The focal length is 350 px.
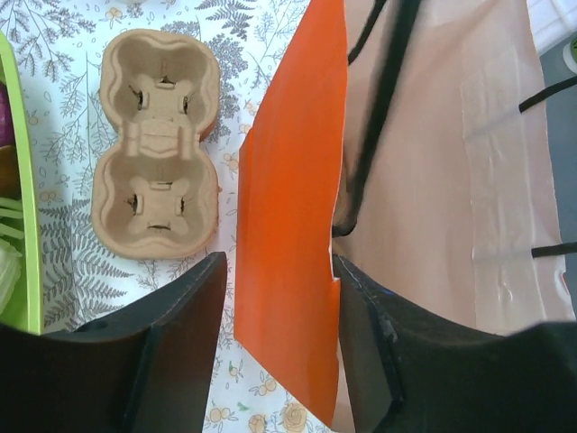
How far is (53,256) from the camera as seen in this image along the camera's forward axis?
0.329m

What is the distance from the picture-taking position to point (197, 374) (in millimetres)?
103

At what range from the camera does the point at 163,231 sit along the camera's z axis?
0.334m

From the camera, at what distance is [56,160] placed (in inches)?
13.63

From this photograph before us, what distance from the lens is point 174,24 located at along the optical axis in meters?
0.413

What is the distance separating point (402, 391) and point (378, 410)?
0.018 metres

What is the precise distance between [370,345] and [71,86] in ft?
1.327

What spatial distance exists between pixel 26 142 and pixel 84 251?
0.373 ft

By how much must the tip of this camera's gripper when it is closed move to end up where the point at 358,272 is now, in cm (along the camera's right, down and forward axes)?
(2.8, 0.0, -2.9)

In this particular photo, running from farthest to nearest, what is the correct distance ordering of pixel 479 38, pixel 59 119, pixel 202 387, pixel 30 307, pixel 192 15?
pixel 192 15, pixel 59 119, pixel 479 38, pixel 30 307, pixel 202 387

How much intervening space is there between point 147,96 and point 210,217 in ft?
0.490

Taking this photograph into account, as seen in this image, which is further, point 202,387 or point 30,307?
point 30,307

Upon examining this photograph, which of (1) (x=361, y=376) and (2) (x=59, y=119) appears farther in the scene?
(2) (x=59, y=119)

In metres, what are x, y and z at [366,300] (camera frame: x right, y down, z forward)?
(0.023, 0.022, 0.094)

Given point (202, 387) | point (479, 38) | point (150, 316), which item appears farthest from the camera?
point (479, 38)

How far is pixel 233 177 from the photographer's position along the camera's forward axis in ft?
1.307

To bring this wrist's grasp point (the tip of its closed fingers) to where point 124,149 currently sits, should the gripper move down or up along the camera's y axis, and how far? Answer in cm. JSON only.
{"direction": "up", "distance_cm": 8.0}

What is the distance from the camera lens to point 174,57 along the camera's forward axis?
1.129 ft

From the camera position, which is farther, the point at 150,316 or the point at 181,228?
the point at 181,228

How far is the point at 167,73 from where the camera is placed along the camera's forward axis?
359mm

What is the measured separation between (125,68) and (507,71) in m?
0.343

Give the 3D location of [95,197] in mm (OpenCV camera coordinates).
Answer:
(-156, -19, 295)

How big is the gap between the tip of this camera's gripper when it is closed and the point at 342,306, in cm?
3.5

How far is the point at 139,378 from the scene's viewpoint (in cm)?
6.1

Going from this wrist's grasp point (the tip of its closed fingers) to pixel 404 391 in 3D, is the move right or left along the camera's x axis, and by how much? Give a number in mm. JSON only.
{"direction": "right", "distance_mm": 24}

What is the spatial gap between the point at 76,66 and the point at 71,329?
269 millimetres

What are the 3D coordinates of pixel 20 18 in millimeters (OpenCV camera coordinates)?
(-270, -208, 362)
